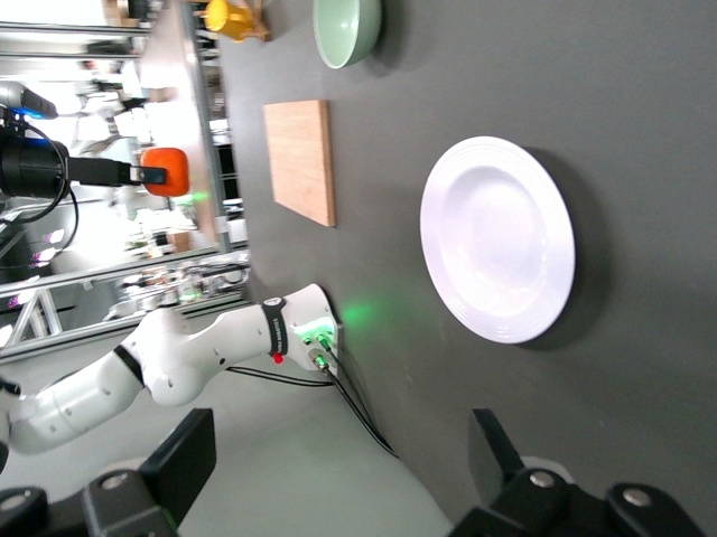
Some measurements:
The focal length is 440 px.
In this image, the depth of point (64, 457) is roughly 0.909 meters.
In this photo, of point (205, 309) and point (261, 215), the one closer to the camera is point (261, 215).
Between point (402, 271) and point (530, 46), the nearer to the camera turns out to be point (530, 46).
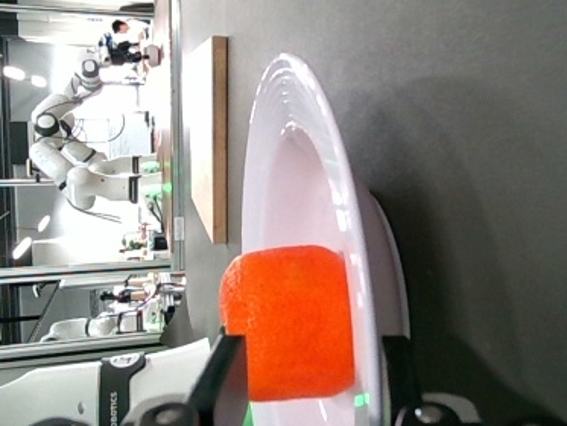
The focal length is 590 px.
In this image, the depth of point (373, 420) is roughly 0.146 meters.
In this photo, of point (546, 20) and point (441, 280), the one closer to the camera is point (546, 20).
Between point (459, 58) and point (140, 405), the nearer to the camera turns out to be point (459, 58).
